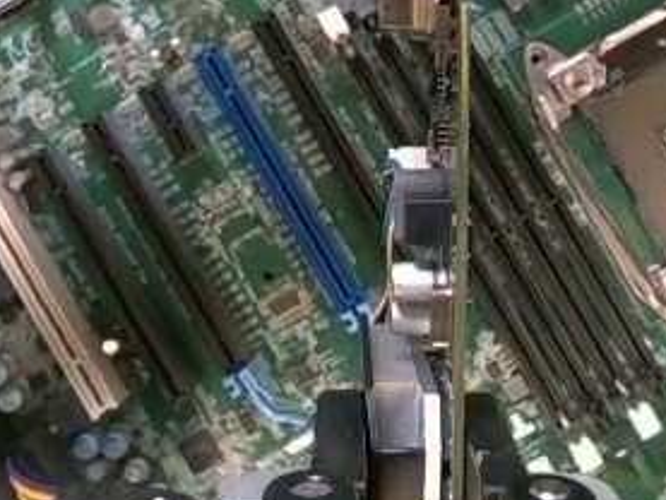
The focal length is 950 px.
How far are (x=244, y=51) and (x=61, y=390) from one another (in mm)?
122

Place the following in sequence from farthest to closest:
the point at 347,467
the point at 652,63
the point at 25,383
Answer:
the point at 25,383 → the point at 652,63 → the point at 347,467

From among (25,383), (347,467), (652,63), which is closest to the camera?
(347,467)

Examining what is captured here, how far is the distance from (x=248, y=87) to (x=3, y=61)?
8.0 centimetres

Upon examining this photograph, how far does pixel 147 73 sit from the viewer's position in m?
0.295

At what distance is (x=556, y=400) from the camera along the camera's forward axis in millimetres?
295

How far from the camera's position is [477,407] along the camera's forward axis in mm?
147

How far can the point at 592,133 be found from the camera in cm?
28.8

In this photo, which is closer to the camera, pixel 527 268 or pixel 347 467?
pixel 347 467

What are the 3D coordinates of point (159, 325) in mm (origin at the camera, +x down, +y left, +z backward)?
(23, 54, -301)

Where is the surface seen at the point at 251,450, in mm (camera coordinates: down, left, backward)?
(63, 26, -306)

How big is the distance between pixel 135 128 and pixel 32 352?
0.259 feet

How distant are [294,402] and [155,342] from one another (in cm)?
4.7

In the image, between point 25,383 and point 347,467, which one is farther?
point 25,383

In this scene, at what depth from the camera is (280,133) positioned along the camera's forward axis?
0.966 ft

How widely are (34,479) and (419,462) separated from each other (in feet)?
0.585

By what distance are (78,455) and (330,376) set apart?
0.270ft

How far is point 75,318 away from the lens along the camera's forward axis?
0.296 m

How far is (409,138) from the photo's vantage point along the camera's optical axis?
0.288 m

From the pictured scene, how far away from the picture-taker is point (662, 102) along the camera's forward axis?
0.286 m

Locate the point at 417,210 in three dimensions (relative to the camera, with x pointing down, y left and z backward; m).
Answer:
(-0.007, -0.014, -0.153)

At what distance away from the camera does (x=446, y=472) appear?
139mm

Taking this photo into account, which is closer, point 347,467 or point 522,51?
point 347,467
